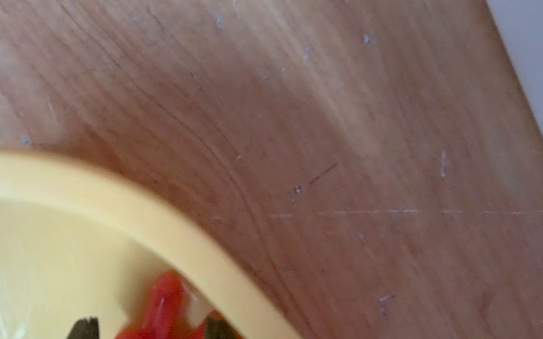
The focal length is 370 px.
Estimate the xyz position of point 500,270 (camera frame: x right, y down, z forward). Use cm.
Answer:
(8.0, 3.4, 17.4)

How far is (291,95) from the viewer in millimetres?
128

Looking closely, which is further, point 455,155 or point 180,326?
point 455,155

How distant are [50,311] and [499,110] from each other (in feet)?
0.548

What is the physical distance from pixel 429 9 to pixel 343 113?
45mm

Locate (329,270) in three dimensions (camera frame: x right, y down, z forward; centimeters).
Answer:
(1.7, 3.2, 14.4)

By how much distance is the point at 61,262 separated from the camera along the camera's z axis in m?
0.102

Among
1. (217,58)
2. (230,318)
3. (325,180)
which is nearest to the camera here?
(230,318)

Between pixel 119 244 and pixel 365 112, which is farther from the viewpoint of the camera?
pixel 365 112

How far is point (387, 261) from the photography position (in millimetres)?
153

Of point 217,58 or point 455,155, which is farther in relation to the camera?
point 455,155

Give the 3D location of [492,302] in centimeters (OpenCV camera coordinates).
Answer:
(7.7, 4.5, 17.5)

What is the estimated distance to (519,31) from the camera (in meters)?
0.146

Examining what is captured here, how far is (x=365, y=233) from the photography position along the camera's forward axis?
147 millimetres

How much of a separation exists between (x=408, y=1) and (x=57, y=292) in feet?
0.475

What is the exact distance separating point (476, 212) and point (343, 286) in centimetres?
5.6

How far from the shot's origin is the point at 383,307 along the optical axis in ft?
0.509

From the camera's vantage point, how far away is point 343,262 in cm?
14.6

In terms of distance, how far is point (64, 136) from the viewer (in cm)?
9.9

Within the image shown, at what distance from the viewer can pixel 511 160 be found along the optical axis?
16.8 cm

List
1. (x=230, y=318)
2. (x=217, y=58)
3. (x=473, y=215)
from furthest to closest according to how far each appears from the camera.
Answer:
(x=473, y=215), (x=217, y=58), (x=230, y=318)

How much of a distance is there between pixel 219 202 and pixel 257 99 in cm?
3.4

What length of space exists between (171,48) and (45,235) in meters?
0.065
